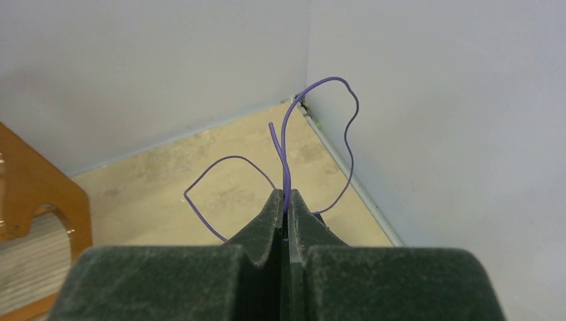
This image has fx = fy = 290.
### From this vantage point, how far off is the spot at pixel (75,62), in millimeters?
407 mm

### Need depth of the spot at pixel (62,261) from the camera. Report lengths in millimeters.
454 mm

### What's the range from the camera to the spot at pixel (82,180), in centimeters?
54.1 cm

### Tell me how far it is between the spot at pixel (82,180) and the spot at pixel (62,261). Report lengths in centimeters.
15.3 cm

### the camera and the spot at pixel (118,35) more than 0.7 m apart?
no

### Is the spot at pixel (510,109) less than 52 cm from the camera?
yes

